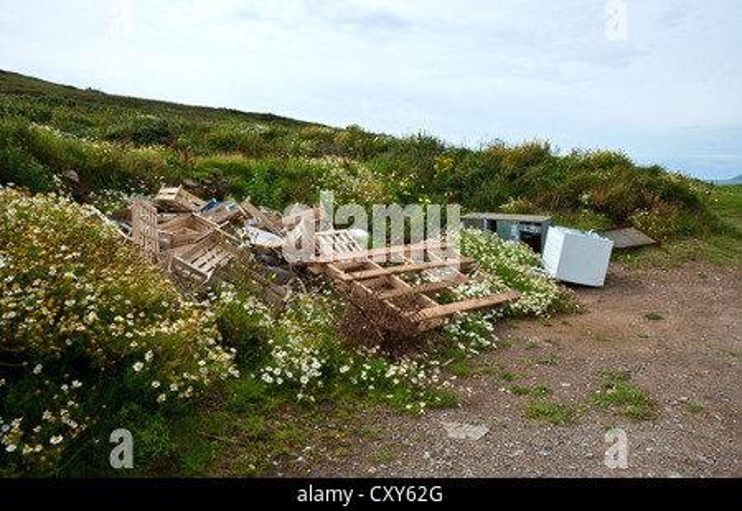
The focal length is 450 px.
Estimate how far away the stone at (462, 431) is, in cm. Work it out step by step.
Edges: (442, 426), (488, 431)
Real size ≈ 37.8 cm
Size in the image = sqrt((488 - 442)^2 + (431 - 426)^2) = 46 px
Depth = focal length * real size / size in the image = 450 * 37.8 / 46 = 369.8 cm
